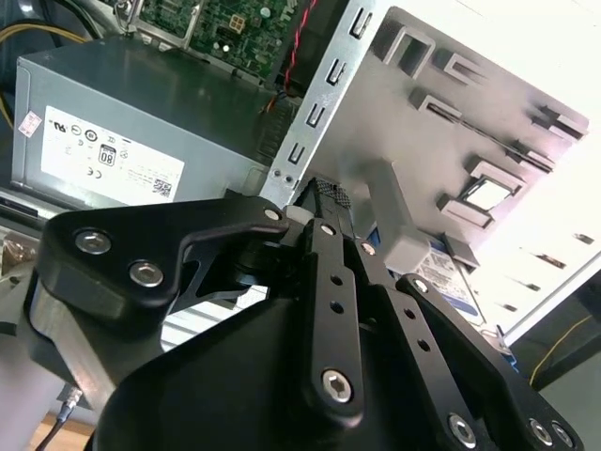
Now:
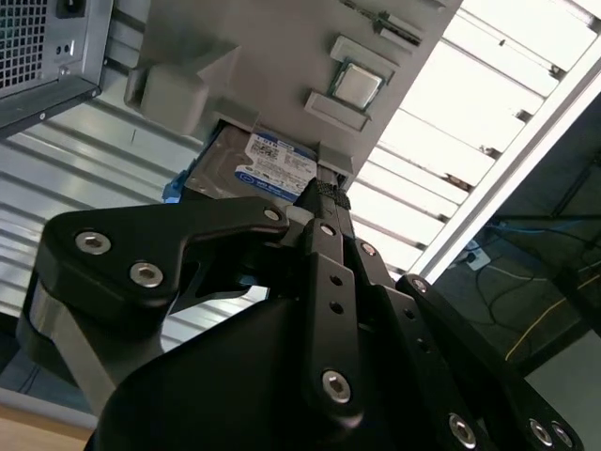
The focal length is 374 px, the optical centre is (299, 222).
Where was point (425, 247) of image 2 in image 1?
[515, 309]
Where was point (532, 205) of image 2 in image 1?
hidden
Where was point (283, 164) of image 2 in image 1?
[434, 266]
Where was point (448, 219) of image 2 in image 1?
[538, 288]
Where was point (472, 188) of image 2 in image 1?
[565, 265]
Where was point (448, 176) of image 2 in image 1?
[544, 255]
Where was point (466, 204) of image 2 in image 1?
[558, 277]
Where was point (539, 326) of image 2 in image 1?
[562, 338]
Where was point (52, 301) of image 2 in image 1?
on the gripper
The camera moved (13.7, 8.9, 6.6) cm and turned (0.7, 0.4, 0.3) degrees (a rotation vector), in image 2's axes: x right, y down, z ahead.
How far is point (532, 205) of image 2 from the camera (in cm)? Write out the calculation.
In image 1: hidden, so can't triangulate
Estimated depth ~ 128.6 cm
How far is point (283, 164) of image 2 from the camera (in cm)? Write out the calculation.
In image 1: (434, 266)
Lens distortion: small
Corrected for the turn = (434, 266) rotated by (-0.7, -0.4, -0.3) degrees = (431, 270)
Disparity in x = 431 - 283 = 148 px
Pixels from centre = 431 - 299 = 132 px
Depth = (focal length * move right - pixels from centre * move ahead) / disparity = (374 * 13.7 - 132 * 6.6) / 148 = (5123.8 - 871.2) / 148 = 4252.6 / 148 = 28.7 cm
